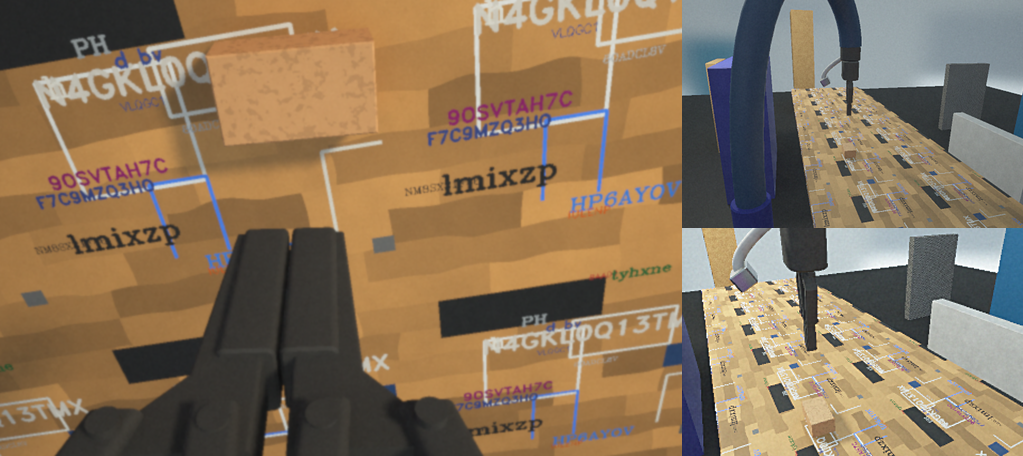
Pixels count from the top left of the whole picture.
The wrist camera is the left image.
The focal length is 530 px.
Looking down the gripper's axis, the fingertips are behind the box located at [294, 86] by 0.114 m.
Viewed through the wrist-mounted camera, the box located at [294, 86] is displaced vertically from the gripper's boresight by 0.003 m up.
